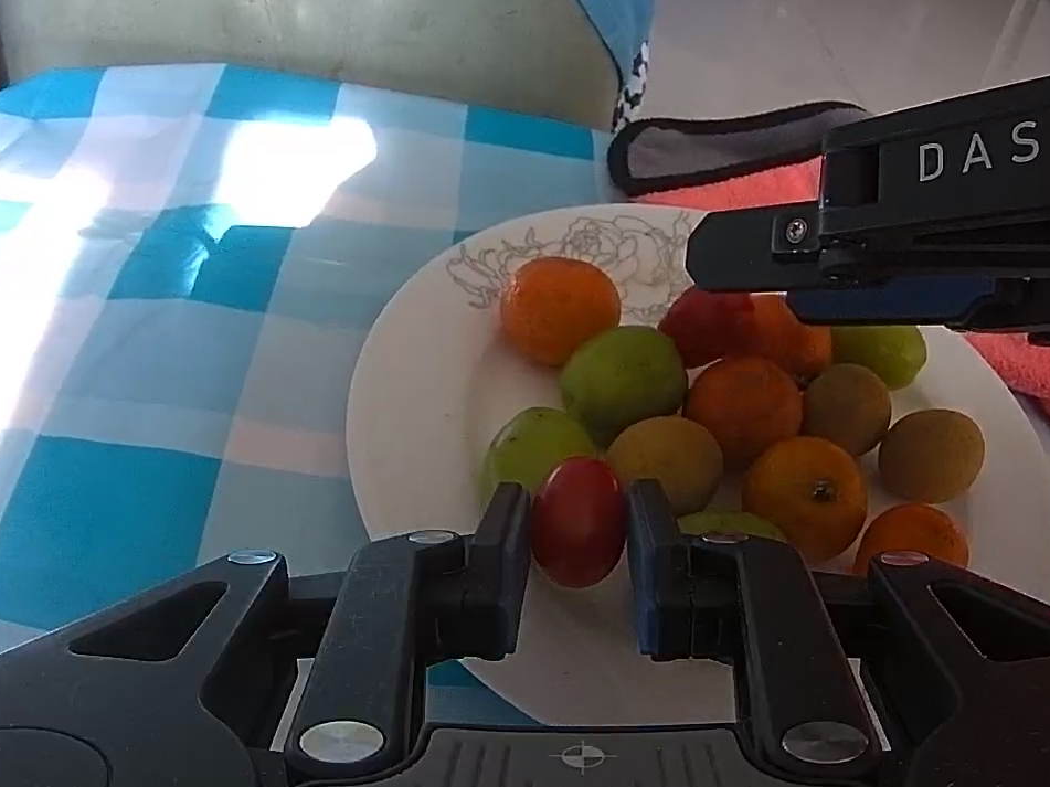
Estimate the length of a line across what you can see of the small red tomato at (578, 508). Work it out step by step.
True span ≈ 2.3 cm
Endpoints: (578, 457), (578, 587)
Span in pixels = 587 - 457 = 130 px
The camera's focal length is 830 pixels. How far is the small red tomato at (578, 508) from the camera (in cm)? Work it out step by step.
Distance from the camera = focal length * true span / span in pixels = 830 * 2.3 / 130 = 14.7 cm
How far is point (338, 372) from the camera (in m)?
0.228
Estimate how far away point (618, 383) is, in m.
0.207
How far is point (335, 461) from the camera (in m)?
0.204
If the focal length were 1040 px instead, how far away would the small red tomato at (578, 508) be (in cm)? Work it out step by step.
Distance from the camera = focal length * true span / span in pixels = 1040 * 2.3 / 130 = 18.4 cm
